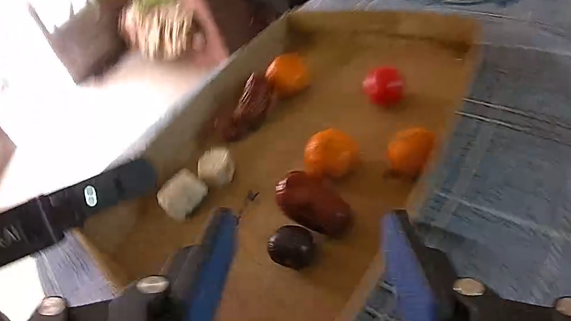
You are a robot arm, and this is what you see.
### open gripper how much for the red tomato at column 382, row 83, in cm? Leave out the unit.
3.0

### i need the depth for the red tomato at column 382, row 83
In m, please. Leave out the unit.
0.257

